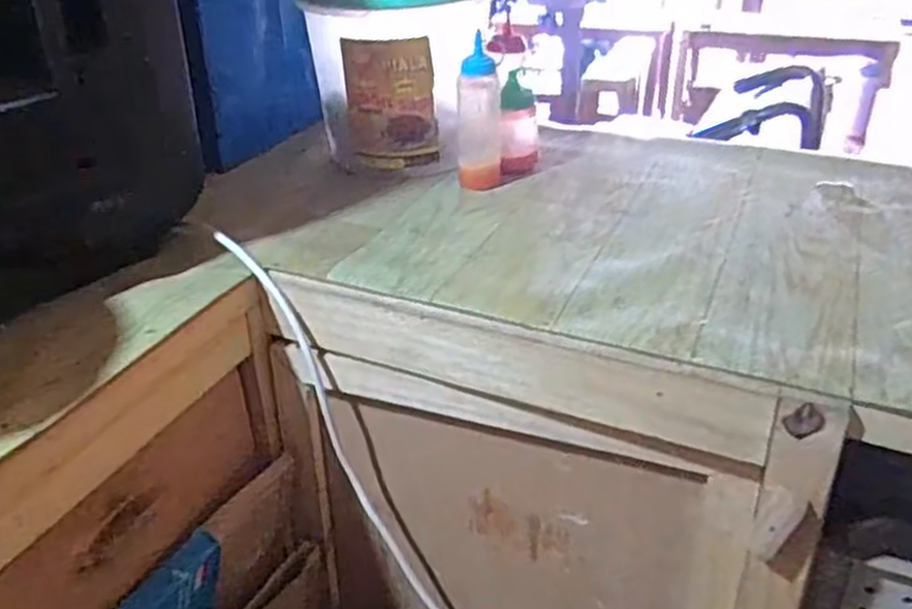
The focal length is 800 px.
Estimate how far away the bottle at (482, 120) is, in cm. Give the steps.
Edges: (479, 29), (479, 191)
Actual span ≈ 20.3 cm
Span in the image = 191 − 29 = 162 px
Distance from the camera = focal length × actual span ÷ span in the image = 800 × 20.3 ÷ 162 = 100.2 cm
